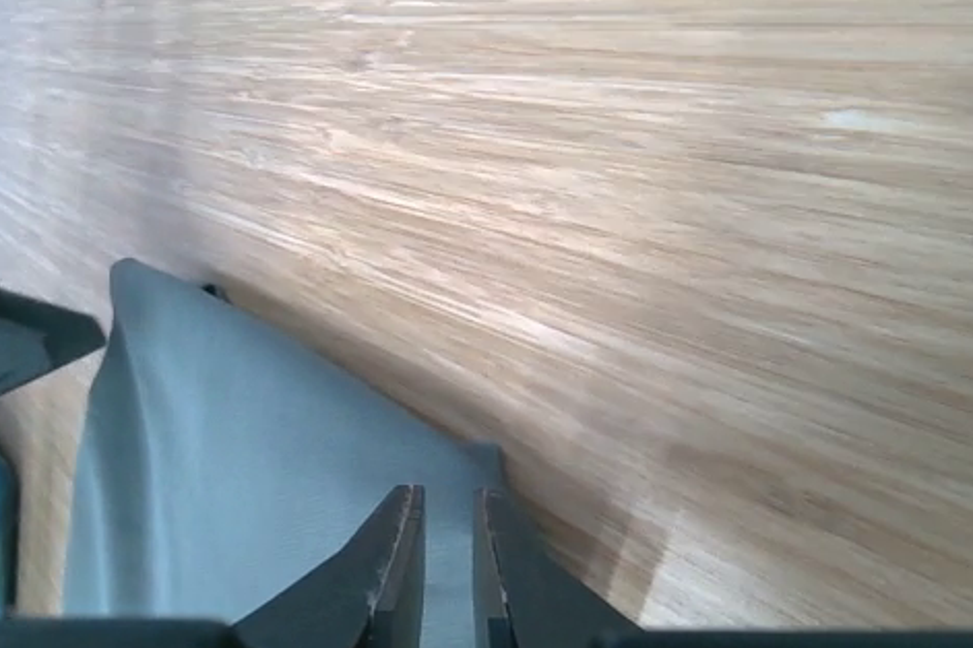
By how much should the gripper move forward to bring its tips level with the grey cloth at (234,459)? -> 0.067 m.
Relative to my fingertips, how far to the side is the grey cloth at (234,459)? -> 0.069 m left.
